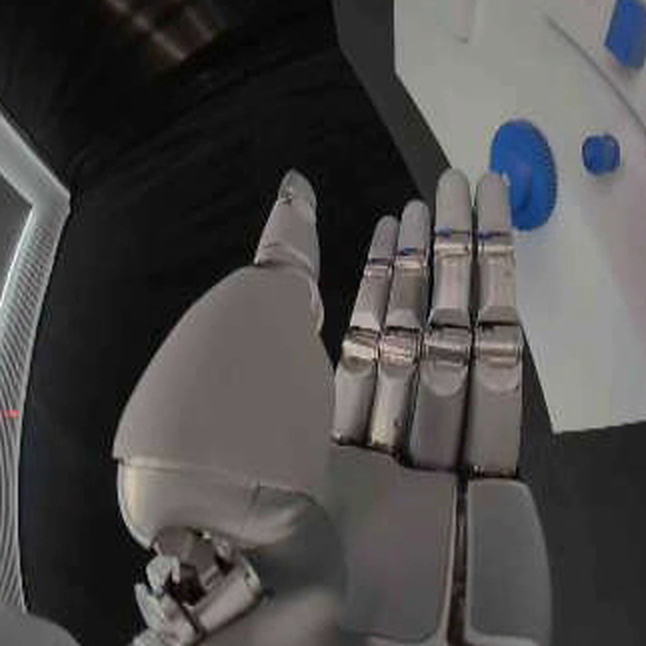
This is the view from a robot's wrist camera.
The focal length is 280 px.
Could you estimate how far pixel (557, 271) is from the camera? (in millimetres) Roughly 135mm.
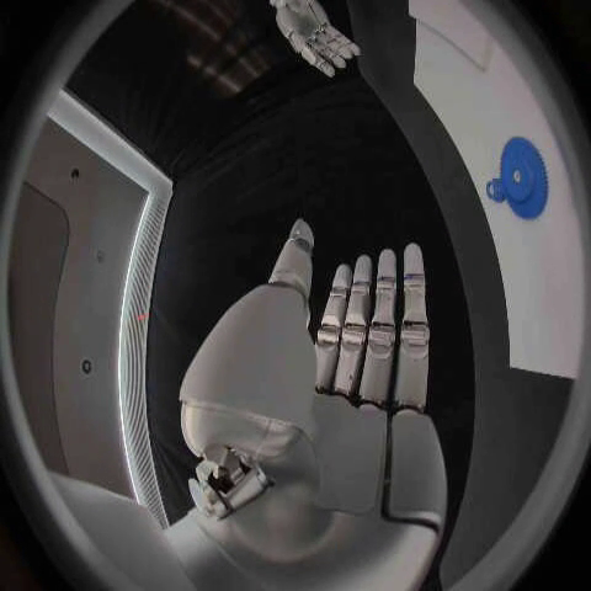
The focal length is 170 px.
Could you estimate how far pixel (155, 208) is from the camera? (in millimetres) Roughly 1136mm.
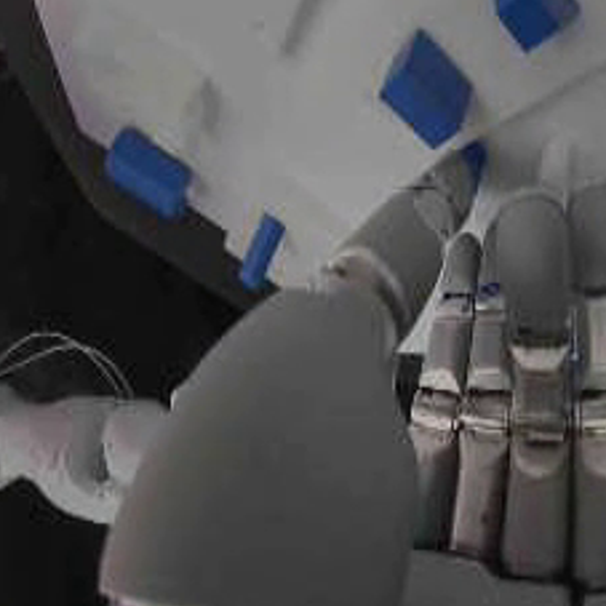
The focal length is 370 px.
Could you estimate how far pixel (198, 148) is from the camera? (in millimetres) Roughly 208mm.
